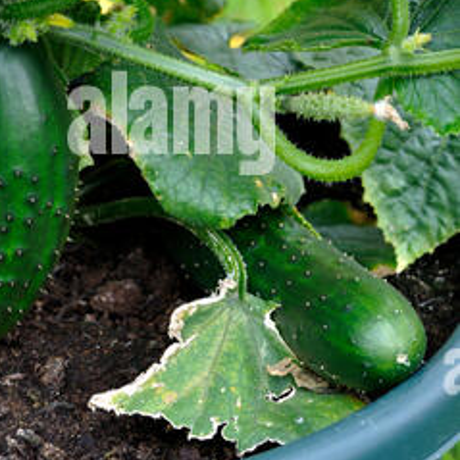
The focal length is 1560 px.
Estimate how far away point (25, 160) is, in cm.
57.9
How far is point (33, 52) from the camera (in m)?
0.58
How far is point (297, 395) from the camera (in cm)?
61.4
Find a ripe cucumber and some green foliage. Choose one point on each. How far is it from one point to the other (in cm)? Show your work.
Ripe cucumber: pixel (8, 203), depth ≈ 58.7 cm
Green foliage: pixel (228, 380), depth ≈ 60.5 cm
Difference in the image plane ≈ 10.9 cm
Depth difference = 60.5 - 58.7 = 1.8 cm
Total distance = sqrt(difference in the image plane^2 + depth difference^2) = sqrt(10.9^2 + 1.8^2) = 11.0 cm
